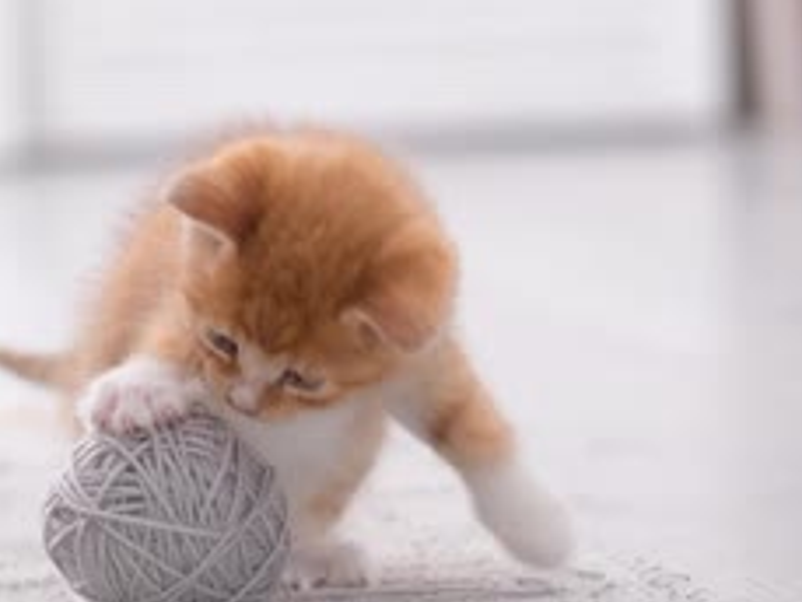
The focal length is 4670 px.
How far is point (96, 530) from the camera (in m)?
1.312
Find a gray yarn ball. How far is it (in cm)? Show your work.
Position in the image: (169, 526)
Edges: (43, 512), (288, 544)
Span in the image = √((288 − 43)² + (544 − 512)²) = 247 px
Physical span ≈ 6.9 cm
Depth = focal length × physical span ÷ span in the image = 4670 × 6.9 ÷ 247 = 130.5 cm
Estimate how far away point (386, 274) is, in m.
1.280
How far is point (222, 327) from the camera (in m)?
1.289
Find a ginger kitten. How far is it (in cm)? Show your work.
Position in the image: (299, 341)
Edges: (138, 222), (565, 523)
Span in the image = √((565 − 138)² + (523 − 222)²) = 522 px
Physical span ≈ 14.6 cm
Depth = focal length × physical span ÷ span in the image = 4670 × 14.6 ÷ 522 = 130.6 cm
